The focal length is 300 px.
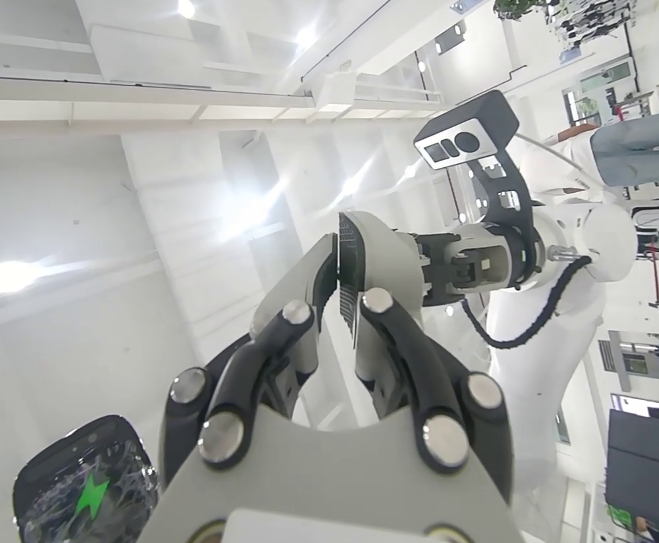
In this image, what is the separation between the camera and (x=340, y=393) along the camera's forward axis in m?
5.602

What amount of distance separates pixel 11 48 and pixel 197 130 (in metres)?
2.106

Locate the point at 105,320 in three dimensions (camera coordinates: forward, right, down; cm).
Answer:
(447.1, -322.8, 65.3)

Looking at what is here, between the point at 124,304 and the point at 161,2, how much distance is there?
14.364ft

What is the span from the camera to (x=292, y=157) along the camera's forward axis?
558.7cm

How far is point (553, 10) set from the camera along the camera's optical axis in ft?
14.121

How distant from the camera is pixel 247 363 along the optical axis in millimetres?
77

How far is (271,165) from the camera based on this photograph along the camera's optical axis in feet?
17.842

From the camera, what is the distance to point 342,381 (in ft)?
18.132

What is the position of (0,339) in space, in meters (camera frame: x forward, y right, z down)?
(3.899, -4.071, 0.799)

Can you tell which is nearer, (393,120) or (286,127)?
(286,127)

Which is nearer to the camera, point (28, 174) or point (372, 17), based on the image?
point (28, 174)

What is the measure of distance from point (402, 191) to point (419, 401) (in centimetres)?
686.4

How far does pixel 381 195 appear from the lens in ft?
20.571

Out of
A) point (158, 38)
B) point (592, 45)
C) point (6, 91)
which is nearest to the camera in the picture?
point (6, 91)

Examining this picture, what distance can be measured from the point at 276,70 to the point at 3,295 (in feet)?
16.946

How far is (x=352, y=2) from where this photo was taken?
451.6 cm

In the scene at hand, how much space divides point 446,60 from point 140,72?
6072mm

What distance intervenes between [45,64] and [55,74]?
0.414ft

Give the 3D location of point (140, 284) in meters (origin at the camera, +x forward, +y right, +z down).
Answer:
(4.588, -2.870, 0.144)

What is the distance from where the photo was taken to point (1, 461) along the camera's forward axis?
397.2 centimetres

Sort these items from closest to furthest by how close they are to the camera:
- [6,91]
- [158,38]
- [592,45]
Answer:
[6,91] < [158,38] < [592,45]

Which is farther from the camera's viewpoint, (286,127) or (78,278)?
(286,127)
